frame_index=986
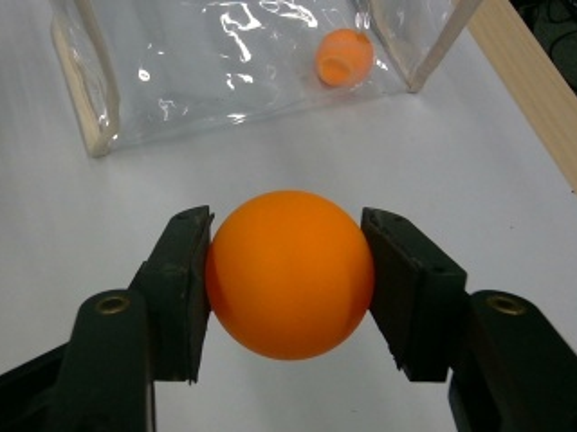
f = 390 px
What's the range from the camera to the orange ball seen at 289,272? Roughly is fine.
around 0.07 m
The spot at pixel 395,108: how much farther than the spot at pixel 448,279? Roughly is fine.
around 0.24 m
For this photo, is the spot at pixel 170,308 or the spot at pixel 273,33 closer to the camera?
the spot at pixel 170,308
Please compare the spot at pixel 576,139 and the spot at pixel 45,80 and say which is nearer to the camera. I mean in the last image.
the spot at pixel 45,80
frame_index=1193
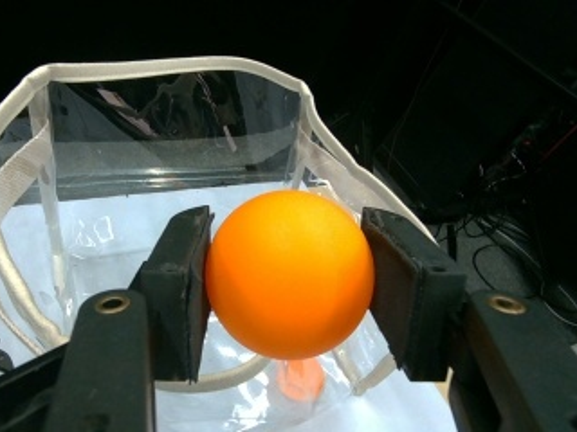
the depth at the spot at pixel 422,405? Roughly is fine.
around 0.39 m
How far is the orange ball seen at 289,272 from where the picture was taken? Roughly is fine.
around 0.08 m
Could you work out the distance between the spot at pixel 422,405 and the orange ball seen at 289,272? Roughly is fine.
around 0.38 m
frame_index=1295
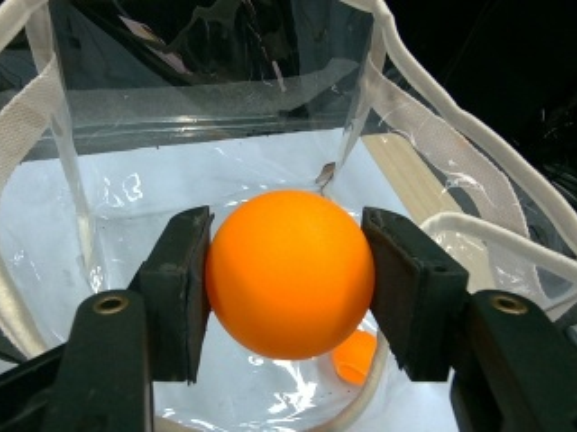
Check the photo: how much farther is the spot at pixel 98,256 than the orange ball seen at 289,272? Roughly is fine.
around 0.23 m
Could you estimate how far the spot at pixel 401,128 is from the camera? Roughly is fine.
around 0.27 m
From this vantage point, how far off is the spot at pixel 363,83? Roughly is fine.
around 0.28 m
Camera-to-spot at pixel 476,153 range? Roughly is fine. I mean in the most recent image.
around 0.21 m
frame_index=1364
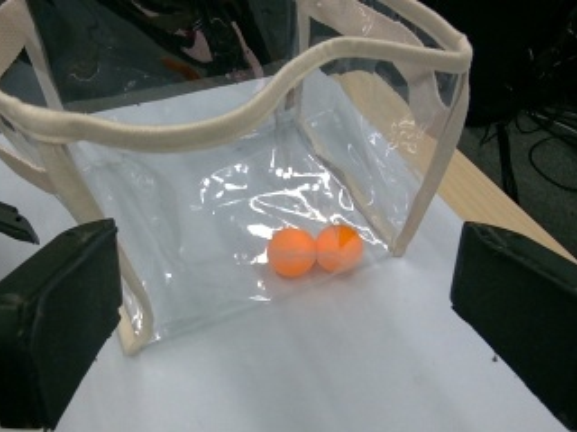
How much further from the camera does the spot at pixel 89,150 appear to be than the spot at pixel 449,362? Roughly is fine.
around 0.07 m
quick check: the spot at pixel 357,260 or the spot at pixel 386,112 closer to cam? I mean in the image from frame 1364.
the spot at pixel 357,260
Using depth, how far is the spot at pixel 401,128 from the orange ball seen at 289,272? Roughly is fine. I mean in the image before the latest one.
around 0.21 m
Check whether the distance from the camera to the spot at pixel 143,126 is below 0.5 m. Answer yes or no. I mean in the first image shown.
yes
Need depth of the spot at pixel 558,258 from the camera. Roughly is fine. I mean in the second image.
around 1.58 m
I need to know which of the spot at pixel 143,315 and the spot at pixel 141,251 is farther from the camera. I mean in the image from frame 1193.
the spot at pixel 141,251
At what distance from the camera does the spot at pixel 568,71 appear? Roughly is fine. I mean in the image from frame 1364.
around 1.65 m
